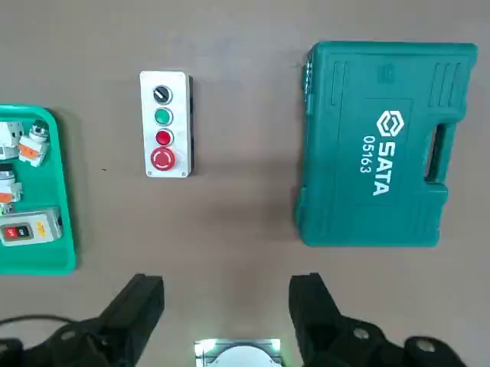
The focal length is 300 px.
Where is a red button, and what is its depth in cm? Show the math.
Position in the image: (162, 157)
Endpoints: (157, 147), (168, 169)
Size in the image = √((168 − 157)² + (169 − 147)²) = 25 px
Physical size ≈ 3.9 cm
Distance from the camera = focal length × physical size ÷ size in the image = 300 × 3.9 ÷ 25 = 46.8 cm
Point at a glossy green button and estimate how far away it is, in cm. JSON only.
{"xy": [162, 115], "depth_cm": 46.7}
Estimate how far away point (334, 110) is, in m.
0.47
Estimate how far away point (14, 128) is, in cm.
52.3
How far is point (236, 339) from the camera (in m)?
0.68
